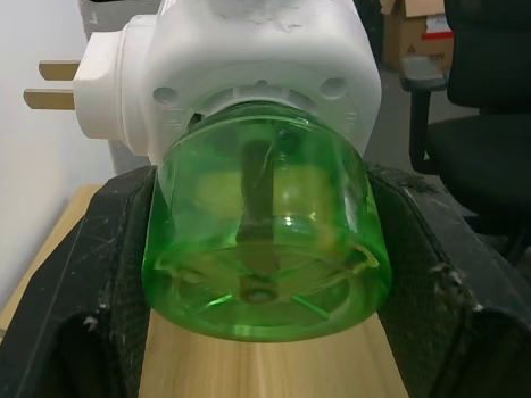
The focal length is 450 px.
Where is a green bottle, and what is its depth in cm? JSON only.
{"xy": [266, 250], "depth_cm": 6.9}
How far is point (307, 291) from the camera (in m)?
0.08
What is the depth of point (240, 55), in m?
0.09
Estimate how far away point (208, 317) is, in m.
0.08
